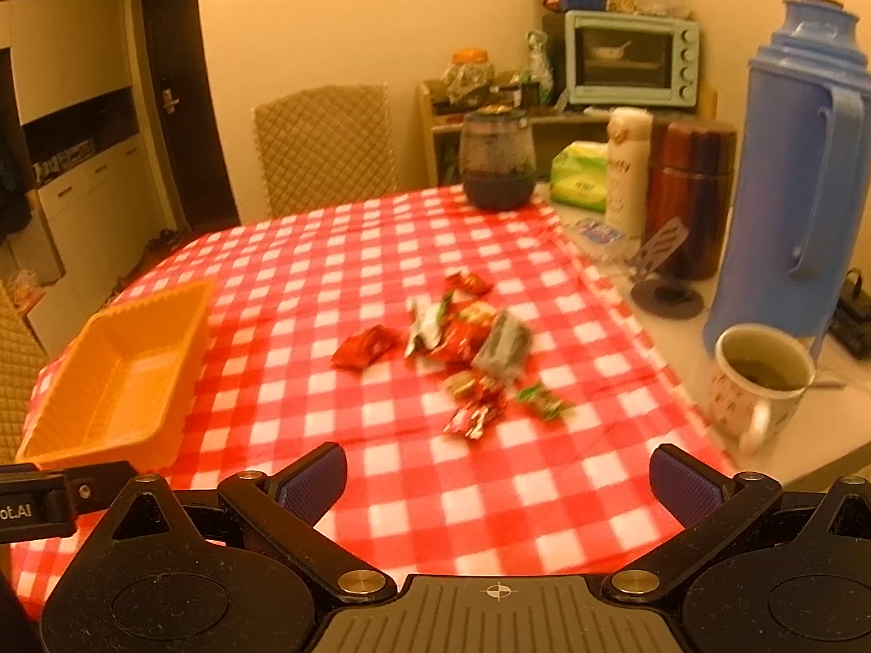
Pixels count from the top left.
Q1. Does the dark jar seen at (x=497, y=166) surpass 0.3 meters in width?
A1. no

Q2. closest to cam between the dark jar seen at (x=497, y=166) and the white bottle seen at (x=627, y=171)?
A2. the white bottle

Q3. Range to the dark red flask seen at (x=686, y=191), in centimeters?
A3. 50.7 centimeters

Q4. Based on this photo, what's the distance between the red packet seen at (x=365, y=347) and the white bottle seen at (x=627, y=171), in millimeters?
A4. 422 millimeters

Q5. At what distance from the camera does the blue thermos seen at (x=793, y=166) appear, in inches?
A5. 11.5 inches

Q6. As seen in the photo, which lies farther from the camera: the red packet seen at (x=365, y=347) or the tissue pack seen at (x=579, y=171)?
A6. the tissue pack

